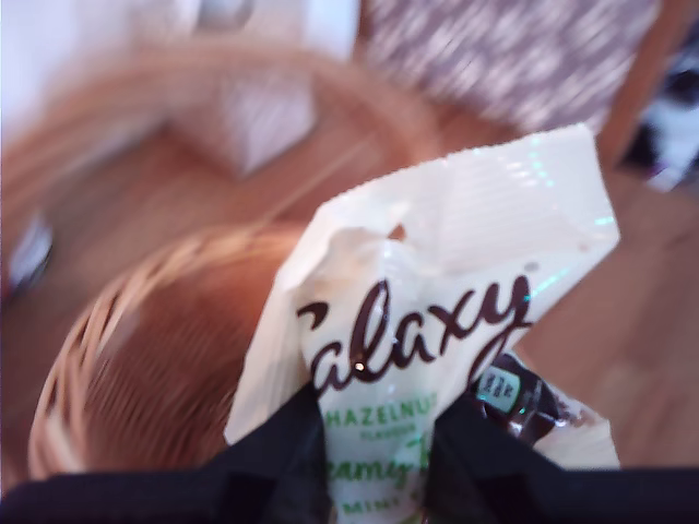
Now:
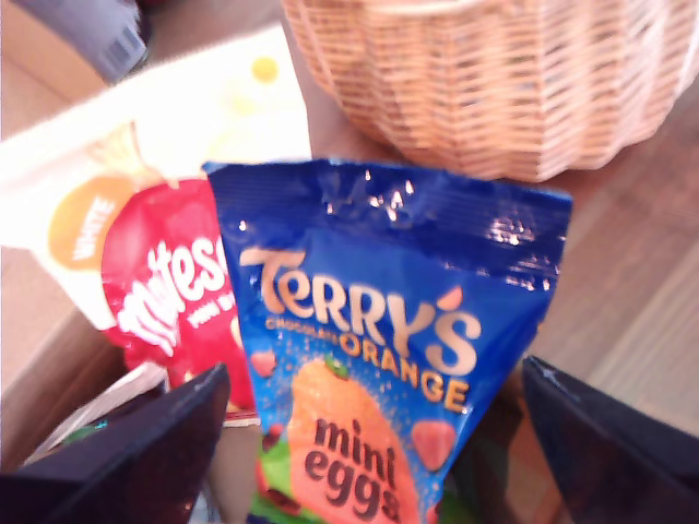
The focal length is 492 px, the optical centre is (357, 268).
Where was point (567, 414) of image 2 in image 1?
on the gripper
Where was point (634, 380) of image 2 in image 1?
out of view
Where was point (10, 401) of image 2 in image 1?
out of view
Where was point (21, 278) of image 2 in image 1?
out of view
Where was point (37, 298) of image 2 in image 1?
out of view
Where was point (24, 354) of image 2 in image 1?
out of view
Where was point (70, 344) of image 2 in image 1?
out of view
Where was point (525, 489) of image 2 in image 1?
out of view
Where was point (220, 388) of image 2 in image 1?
on the gripper
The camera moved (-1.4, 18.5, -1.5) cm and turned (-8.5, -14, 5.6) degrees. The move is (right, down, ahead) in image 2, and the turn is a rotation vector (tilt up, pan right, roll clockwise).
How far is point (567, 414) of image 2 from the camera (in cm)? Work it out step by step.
Match in image 1: it moves with the camera, so can't triangulate
Depth ≈ 10.7 cm
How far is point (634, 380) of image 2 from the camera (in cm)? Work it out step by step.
Match in image 1: out of view, so can't triangulate
Depth ≈ 20.7 cm
